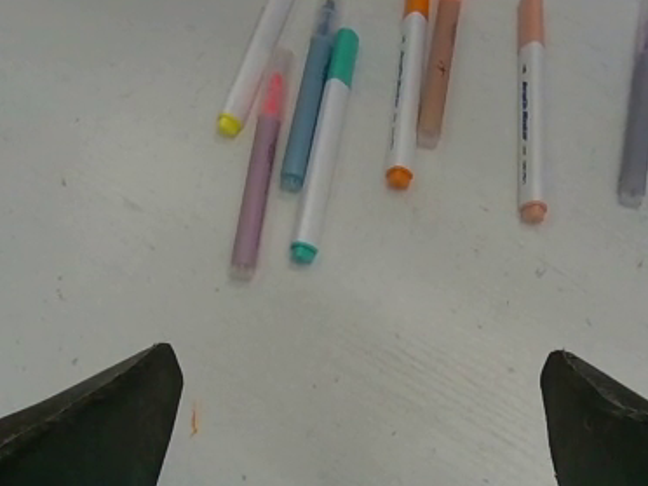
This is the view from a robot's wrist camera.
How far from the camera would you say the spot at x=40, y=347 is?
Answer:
Roughly 32.4 centimetres from the viewpoint.
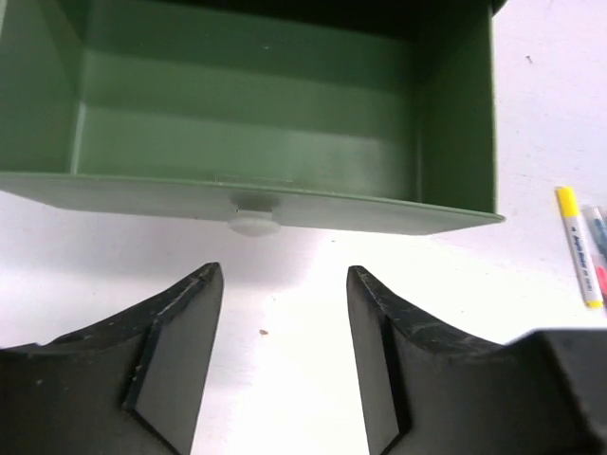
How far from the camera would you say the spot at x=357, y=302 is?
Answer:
Roughly 12.2 centimetres from the viewpoint.
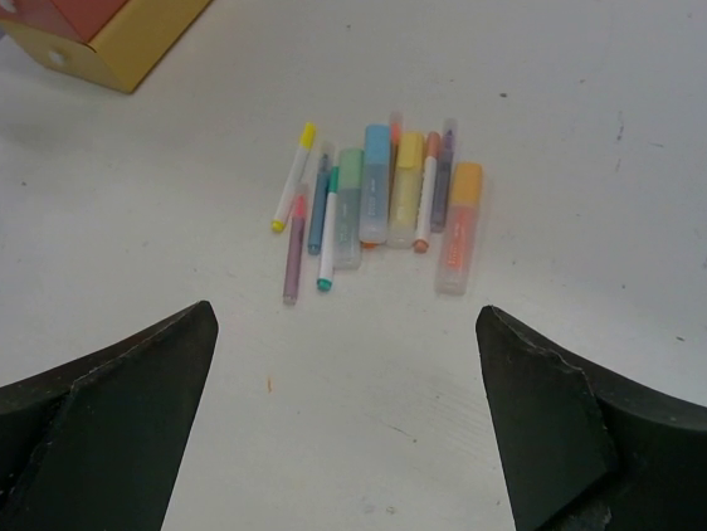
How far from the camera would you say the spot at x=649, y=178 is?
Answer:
Roughly 39.8 centimetres from the viewpoint.
